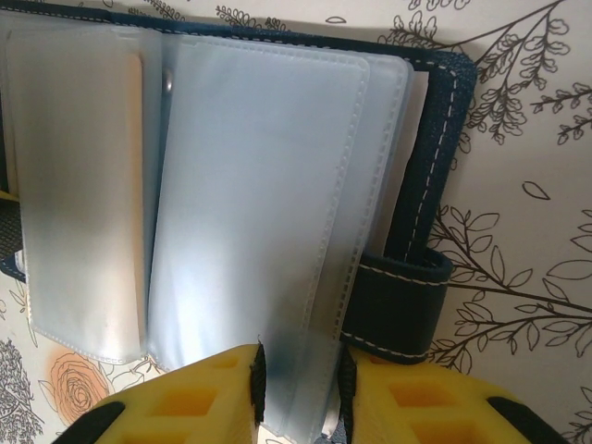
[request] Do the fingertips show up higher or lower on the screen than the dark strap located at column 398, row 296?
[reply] The fingertips are lower in the picture.
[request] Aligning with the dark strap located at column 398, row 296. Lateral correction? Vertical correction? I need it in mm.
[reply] I'd say 19mm right and 28mm up.
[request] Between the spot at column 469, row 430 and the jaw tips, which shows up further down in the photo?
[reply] The spot at column 469, row 430 is further down in the photo.
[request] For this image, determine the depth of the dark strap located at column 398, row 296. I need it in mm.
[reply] It's 72mm away.
